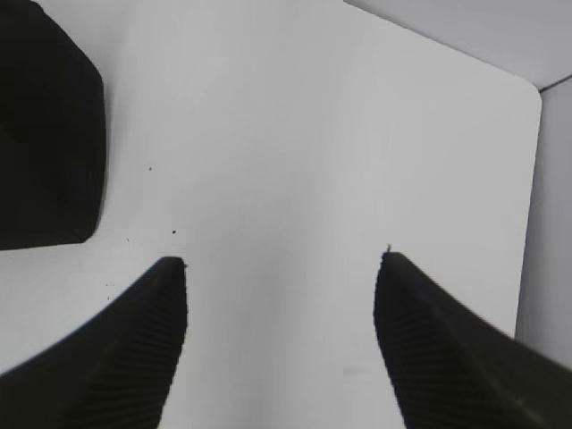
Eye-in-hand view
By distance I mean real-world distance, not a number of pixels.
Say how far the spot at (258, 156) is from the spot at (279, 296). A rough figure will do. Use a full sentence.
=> The distance of the spot at (258, 156) from the spot at (279, 296) is about 14 cm.
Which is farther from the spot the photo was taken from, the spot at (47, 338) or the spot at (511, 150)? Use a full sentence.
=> Out of the spot at (47, 338) and the spot at (511, 150), the one further from the camera is the spot at (511, 150).
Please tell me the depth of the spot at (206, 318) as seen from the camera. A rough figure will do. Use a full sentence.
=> The camera sees the spot at (206, 318) at a depth of 40 cm.
